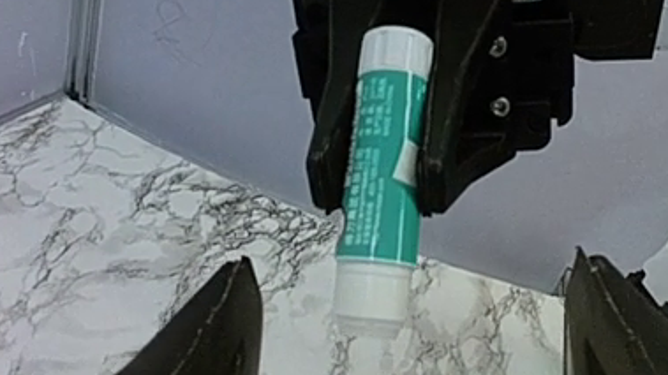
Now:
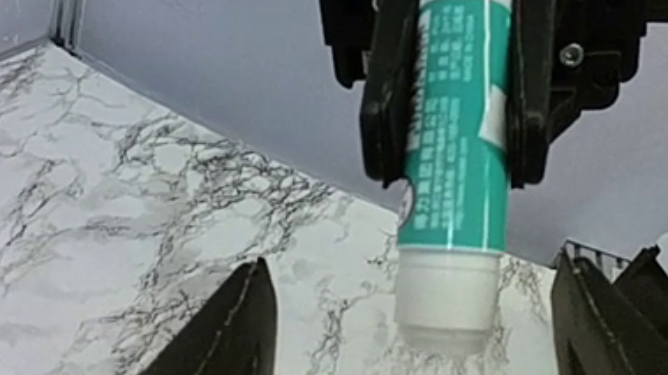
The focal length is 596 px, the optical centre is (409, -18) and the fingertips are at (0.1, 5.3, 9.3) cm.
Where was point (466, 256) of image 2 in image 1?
[384, 265]
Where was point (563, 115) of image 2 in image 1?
[488, 157]
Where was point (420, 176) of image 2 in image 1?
[350, 206]
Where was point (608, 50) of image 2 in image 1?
[538, 100]
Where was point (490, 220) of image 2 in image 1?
[404, 240]
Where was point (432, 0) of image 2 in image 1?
[365, 73]
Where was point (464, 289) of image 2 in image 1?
[382, 290]
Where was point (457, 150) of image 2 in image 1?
[376, 187]
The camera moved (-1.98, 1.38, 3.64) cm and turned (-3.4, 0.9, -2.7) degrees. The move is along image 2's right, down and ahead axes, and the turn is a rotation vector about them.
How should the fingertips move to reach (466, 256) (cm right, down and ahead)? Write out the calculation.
Same point in image 1: (384, 265)
Lens distortion: too large to triangulate
Estimated depth ≈ 9.1 cm
Right of the camera ≈ 0.9 cm
Down from the camera ≈ 4.5 cm
From the fingertips = (right, down, depth) - fingertips = (0.9, 4.5, 9.1) - (0.1, 5.3, 9.3) = (0.8, -0.8, -0.2) cm
Between the fingers? yes
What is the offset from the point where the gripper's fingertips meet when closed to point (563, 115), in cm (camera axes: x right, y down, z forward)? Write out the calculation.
Same point in image 1: (488, 157)
Lens distortion: small
With the camera's turn undone = (488, 157) rotated by (3.4, -0.9, 2.7) degrees = (470, 122)
Shift in x = 470 - 563 = -93 px
Pixels from centre = 470 - 409 = 61 px
Depth = (focal length · move right - pixels from centre · move ahead) / shift = (596 · (-1.98) - 61 · 3.64) / (-93) = (-1180.08 - 222.04) / (-93) = -1402.12 / (-93) = 15.1 cm
Right of the camera ≈ 4.0 cm
Down from the camera ≈ 3.5 cm
From the fingertips = (right, down, depth) - fingertips = (4.0, 3.5, 15.1) - (0.1, 5.3, 9.3) = (3.9, -1.8, 5.8) cm
Between the fingers? no
